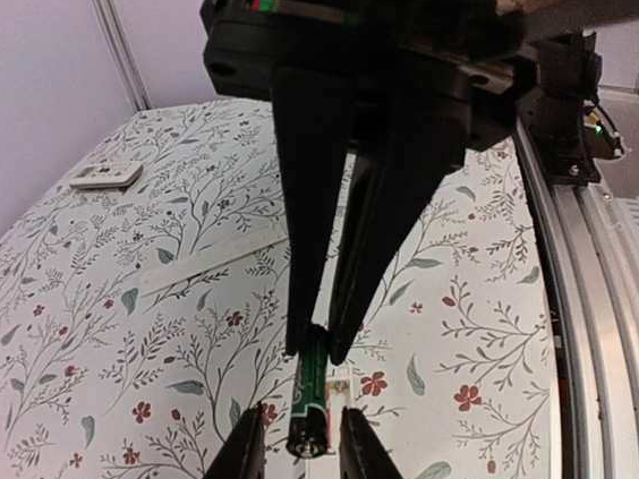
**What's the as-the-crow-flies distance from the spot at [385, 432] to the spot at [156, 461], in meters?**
0.153 m.

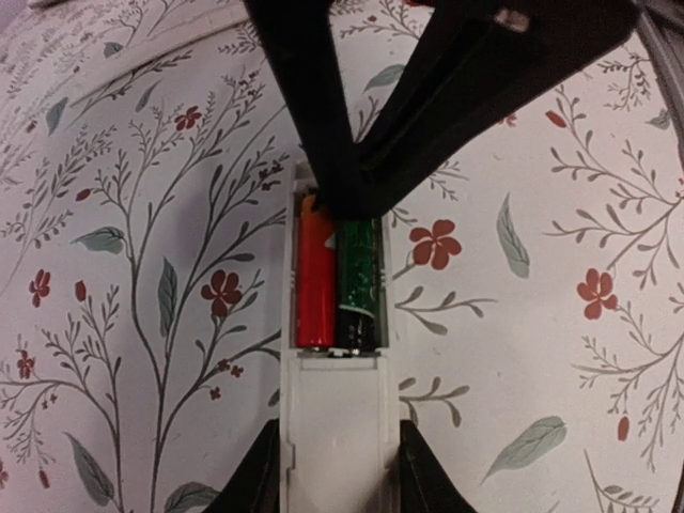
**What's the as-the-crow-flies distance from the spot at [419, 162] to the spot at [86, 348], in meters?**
0.134 m.

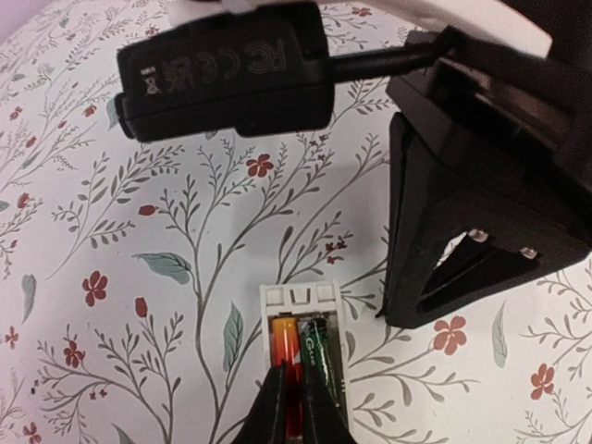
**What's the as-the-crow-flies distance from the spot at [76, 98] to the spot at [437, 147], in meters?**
0.247 m.

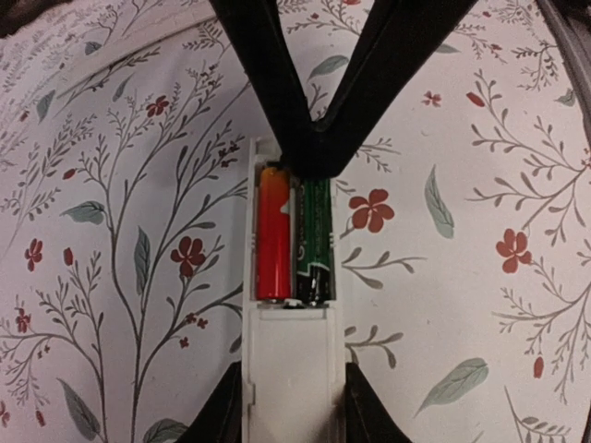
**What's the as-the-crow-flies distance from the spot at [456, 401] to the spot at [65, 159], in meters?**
0.223 m.

